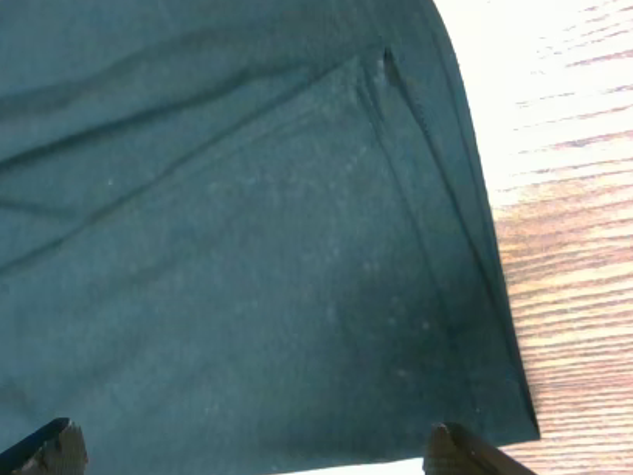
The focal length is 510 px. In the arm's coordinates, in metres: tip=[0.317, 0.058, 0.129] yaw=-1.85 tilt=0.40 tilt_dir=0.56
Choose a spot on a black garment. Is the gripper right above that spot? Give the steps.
Black garment: pixel (149, 241)
Going straight down, the gripper lands at: (347, 292)
Error right in the picture ≈ -0.100 m
Error up in the picture ≈ 0.018 m
Picture right, in the arm's axes = (cos(yaw), sin(yaw)) = (cos(-1.85), sin(-1.85)) = (-0.276, -0.961)
Picture up, in the arm's axes = (-sin(yaw), cos(yaw)) = (0.961, -0.276)
Move = error right × picture right + error up × picture up = -0.100 × (-0.276, -0.961) + 0.018 × (0.961, -0.276) = (0.045, 0.091) m
Target = tip + move = (0.317, 0.058) + (0.045, 0.091) = (0.362, 0.149) m
Length of the move = √(0.045² + 0.091²) = 0.102 m
Lined up (within 0.02 m)? 0.102 ≥ 0.02, so no
